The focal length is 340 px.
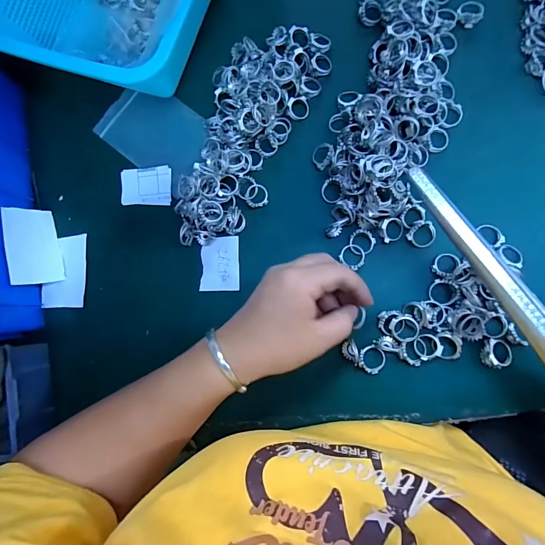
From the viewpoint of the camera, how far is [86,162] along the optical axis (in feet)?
1.173

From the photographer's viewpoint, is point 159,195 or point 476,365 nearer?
point 476,365

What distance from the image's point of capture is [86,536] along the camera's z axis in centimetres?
18.6

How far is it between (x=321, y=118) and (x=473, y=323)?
0.752ft

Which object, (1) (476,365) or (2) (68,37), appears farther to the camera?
(2) (68,37)

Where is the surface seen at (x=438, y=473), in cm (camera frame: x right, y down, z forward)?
(9.6, 11.5, 19.7)

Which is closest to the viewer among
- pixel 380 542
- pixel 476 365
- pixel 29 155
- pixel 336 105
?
pixel 380 542

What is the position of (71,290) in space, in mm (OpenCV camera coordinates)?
(-203, 18, 347)

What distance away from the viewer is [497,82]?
1.013 ft

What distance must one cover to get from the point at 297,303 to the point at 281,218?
0.117 m

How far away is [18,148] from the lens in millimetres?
351

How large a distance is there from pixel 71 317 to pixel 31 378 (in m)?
0.063

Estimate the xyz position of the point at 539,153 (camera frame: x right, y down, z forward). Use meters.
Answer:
(0.237, -0.106, 0.304)

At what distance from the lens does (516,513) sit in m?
0.176

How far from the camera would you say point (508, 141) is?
0.310 metres

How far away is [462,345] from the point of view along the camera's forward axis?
11.23 inches

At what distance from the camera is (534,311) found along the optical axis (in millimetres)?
210

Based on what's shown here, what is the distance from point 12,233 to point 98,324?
0.378 ft

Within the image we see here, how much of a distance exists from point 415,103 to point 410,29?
0.064 metres

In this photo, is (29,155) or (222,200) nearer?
(222,200)

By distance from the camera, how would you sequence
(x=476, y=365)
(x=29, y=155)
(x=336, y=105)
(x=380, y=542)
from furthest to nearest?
(x=29, y=155) > (x=336, y=105) > (x=476, y=365) > (x=380, y=542)

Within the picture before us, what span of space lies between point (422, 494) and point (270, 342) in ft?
0.394

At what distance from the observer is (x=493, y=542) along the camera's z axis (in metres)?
0.162
